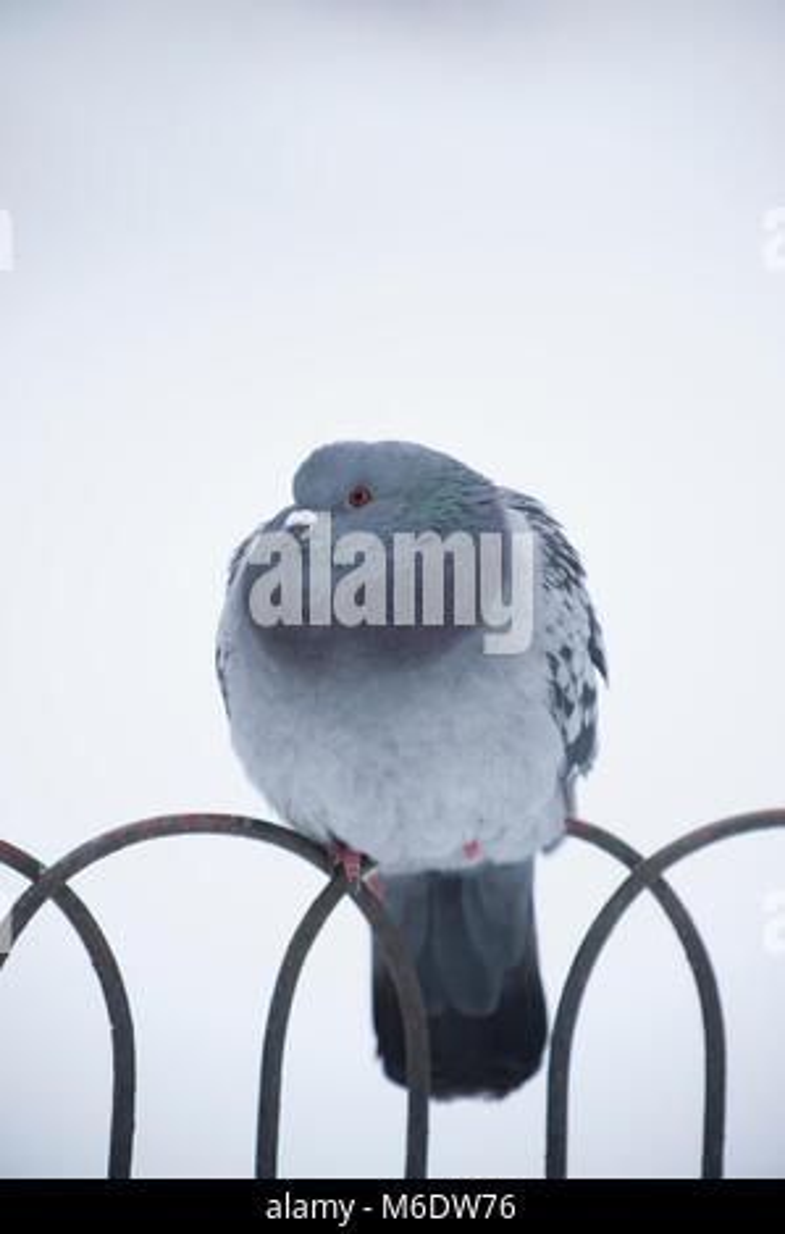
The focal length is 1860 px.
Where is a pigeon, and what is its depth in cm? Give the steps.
Pixel: (421, 725)
Edges: (363, 442), (494, 1093)
Size in the image = √((494 - 363)² + (1093 - 442)²) = 664 px
Actual size ≈ 25.0 cm
Depth = focal length · actual size / size in the image = 1860 · 25.0 / 664 = 70.0 cm
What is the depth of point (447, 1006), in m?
0.76
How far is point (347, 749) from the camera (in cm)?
68.9
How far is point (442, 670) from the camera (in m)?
0.69
